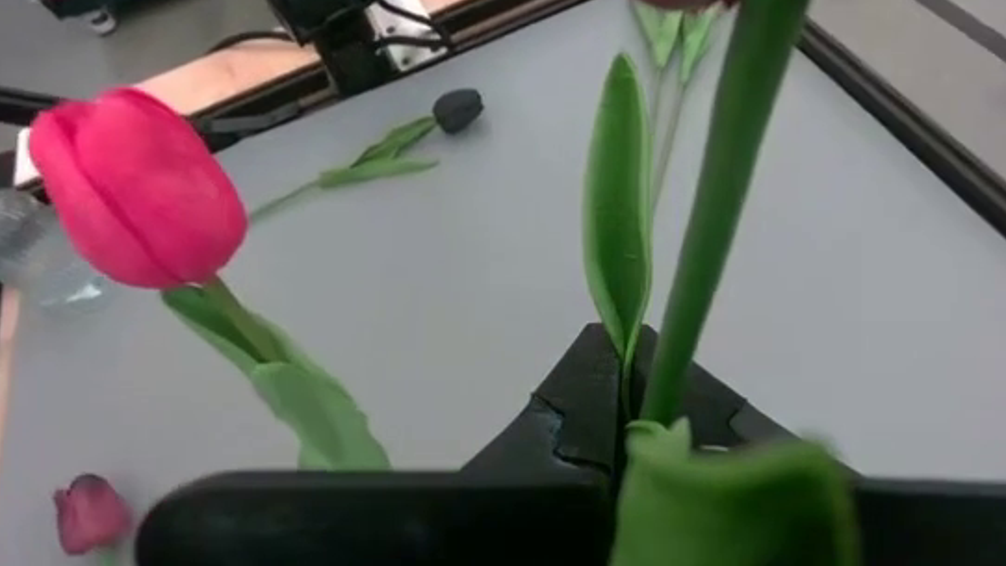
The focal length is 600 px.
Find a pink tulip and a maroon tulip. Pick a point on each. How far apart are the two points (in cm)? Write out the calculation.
Pink tulip: at (138, 182), depth ≈ 12.7 cm
Maroon tulip: at (91, 507), depth ≈ 36.8 cm
Difference in the image plane ≈ 26.9 cm
Depth difference = 36.8 - 12.7 = 24.1 cm
Distance = sqrt(difference in the image plane^2 + depth difference^2) = sqrt(26.9^2 + 24.1^2) = 36.1 cm
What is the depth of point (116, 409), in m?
0.437
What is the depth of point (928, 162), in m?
0.451
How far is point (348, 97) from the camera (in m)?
0.569
